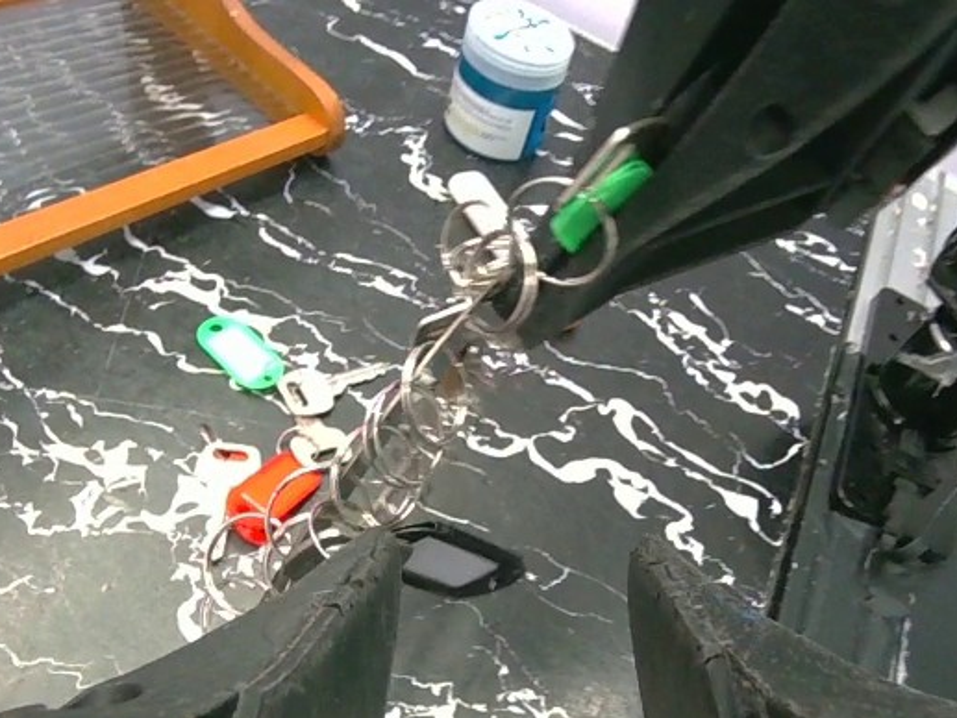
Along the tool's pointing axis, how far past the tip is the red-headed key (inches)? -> approx. 4.4 inches
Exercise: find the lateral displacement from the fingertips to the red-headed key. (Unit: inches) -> 4.2 inches left
